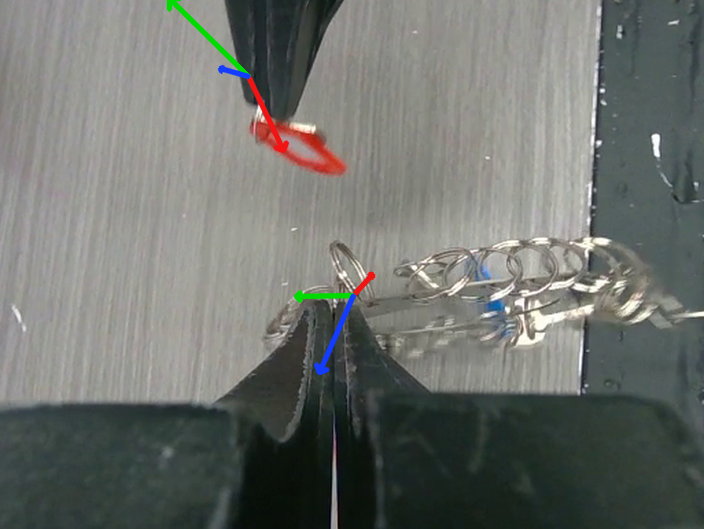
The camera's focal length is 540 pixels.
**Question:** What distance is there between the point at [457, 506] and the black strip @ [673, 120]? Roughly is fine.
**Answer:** 33 cm

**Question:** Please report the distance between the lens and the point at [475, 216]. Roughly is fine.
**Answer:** 31 cm

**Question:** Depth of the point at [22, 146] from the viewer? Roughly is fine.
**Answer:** 39 cm

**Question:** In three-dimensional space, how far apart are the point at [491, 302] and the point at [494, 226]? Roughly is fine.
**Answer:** 4 cm

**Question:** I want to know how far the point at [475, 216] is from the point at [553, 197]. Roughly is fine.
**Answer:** 4 cm

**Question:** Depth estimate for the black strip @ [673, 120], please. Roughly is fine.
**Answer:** 29 cm

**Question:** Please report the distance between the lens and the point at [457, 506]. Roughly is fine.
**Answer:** 3 cm

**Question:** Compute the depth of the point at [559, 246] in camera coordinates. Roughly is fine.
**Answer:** 30 cm

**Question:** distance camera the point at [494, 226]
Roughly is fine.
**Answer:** 31 cm

